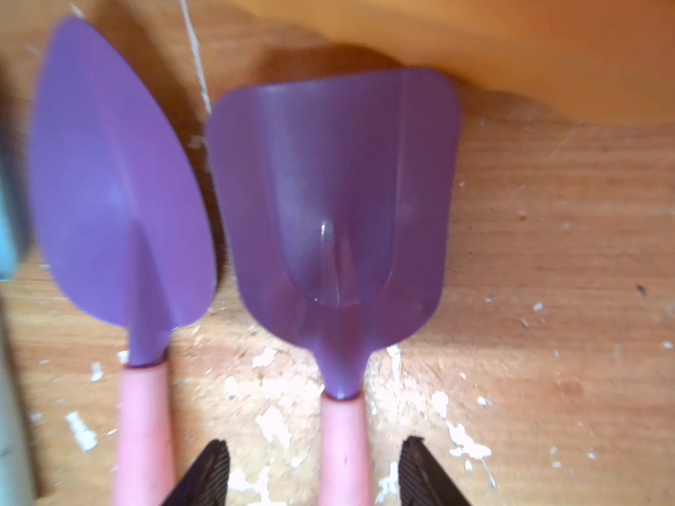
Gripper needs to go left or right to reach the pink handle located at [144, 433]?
Left
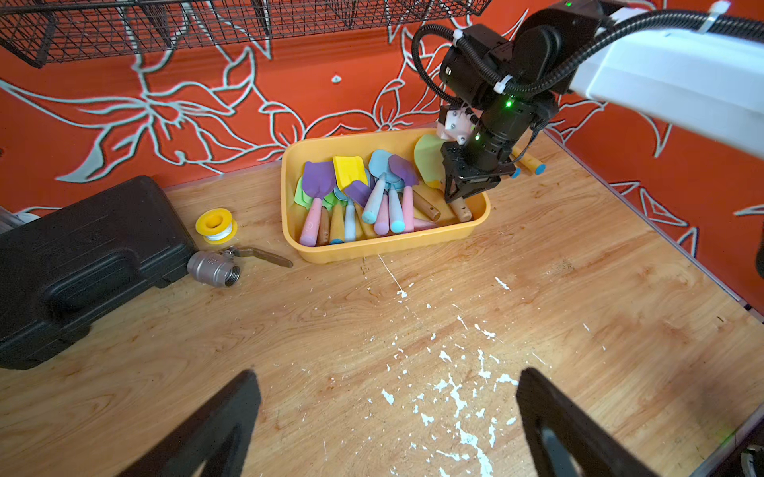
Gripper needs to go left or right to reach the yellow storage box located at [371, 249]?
Left
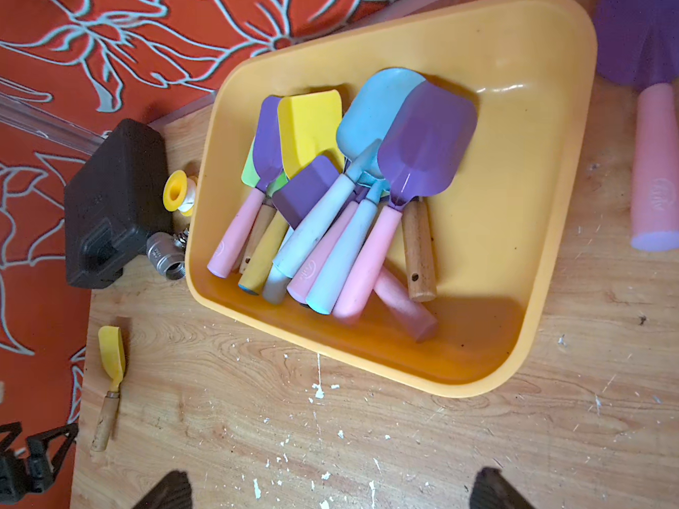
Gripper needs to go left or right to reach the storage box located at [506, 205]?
Right
